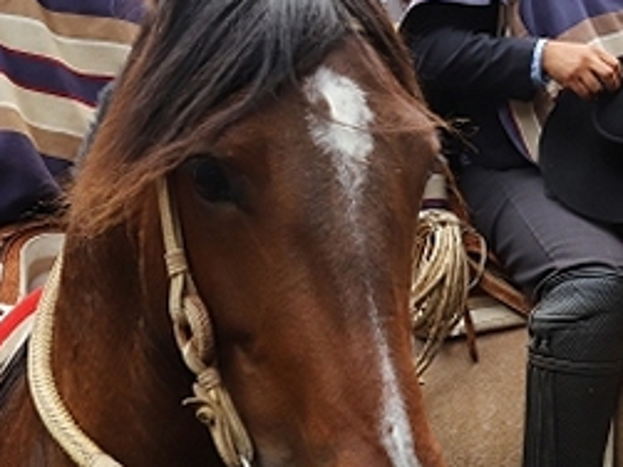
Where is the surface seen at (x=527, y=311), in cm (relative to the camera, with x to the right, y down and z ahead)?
(59, 21, 361)

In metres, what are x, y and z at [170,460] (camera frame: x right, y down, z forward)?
(-0.19, 0.30, 1.84)

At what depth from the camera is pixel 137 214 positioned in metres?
1.75

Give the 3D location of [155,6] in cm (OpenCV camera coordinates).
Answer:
(-20, -30, 175)

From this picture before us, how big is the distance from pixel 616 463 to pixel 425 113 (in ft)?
6.59

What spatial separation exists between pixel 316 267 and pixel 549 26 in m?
2.32

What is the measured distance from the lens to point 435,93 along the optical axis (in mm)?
3610

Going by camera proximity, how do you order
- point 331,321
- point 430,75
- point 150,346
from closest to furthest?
point 331,321, point 150,346, point 430,75

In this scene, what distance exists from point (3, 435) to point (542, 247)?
5.48ft

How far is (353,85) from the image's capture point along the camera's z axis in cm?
156

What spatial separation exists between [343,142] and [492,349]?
7.38 ft

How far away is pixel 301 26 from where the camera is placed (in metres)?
1.56

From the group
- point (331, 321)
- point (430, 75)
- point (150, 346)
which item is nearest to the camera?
point (331, 321)

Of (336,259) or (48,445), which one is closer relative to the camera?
(336,259)

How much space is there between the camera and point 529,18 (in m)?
3.65

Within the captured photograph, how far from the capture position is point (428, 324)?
355 centimetres

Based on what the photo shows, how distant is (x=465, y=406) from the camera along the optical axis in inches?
144

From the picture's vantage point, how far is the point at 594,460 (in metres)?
3.31

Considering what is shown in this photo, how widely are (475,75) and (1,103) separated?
57.4 inches

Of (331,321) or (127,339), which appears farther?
(127,339)

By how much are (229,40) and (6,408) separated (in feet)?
2.90

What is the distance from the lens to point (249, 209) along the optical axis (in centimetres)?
154

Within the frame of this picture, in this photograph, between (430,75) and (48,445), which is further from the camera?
(430,75)
